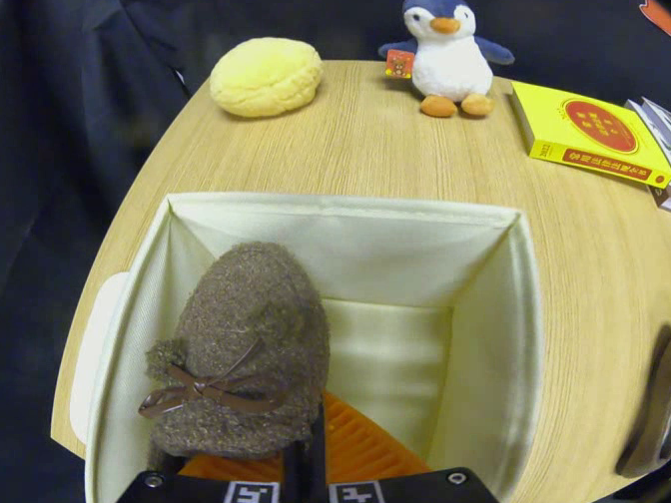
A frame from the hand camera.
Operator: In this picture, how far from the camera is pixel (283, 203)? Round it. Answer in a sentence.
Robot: The range from the camera to pixel (283, 203) is 17 cm.
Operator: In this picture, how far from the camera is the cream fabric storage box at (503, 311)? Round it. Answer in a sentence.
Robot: The range from the camera to the cream fabric storage box at (503, 311) is 15 cm.
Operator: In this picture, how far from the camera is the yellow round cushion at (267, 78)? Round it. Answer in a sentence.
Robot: The range from the camera to the yellow round cushion at (267, 78) is 37 cm.
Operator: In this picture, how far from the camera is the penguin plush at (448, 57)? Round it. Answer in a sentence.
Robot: The range from the camera to the penguin plush at (448, 57) is 35 cm.
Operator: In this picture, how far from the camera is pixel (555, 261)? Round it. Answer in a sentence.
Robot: The range from the camera to pixel (555, 261) is 31 cm.
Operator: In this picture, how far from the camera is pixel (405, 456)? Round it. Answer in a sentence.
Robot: The range from the camera to pixel (405, 456) is 8 cm.
